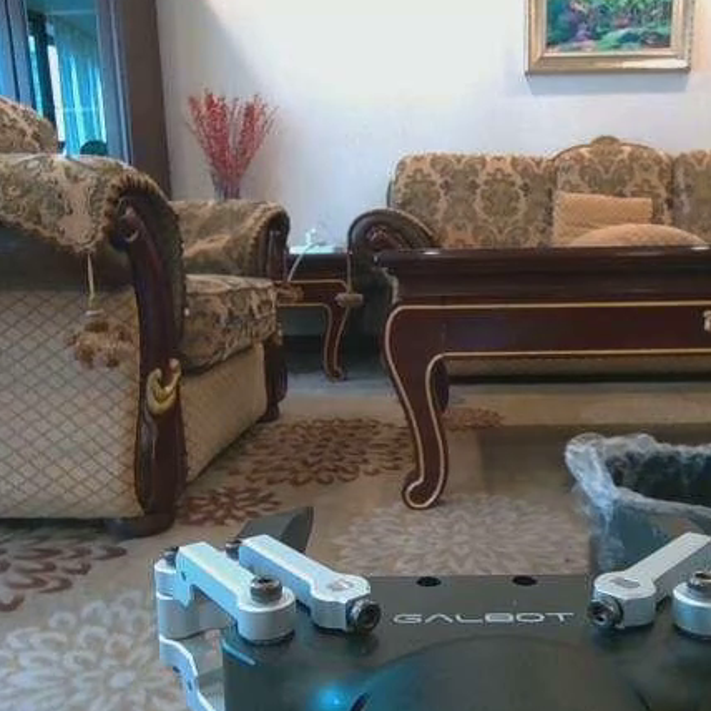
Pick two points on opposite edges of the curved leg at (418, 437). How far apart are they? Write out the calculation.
Real span ≈ 39.3 cm
Opposite edges: (408, 313), (425, 507)
Span in the image = √((425 - 408)² + (507 - 313)²) = 195 px
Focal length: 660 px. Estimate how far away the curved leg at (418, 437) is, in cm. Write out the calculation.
Distance = focal length · real span / span in the image = 660 · 39.3 / 195 = 133.0 cm
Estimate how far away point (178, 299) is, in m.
1.27
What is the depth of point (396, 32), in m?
3.17
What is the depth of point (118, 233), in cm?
105.3
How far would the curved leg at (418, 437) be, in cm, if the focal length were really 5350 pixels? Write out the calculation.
Distance = focal length · real span / span in the image = 5350 · 39.3 / 195 = 1078.2 cm
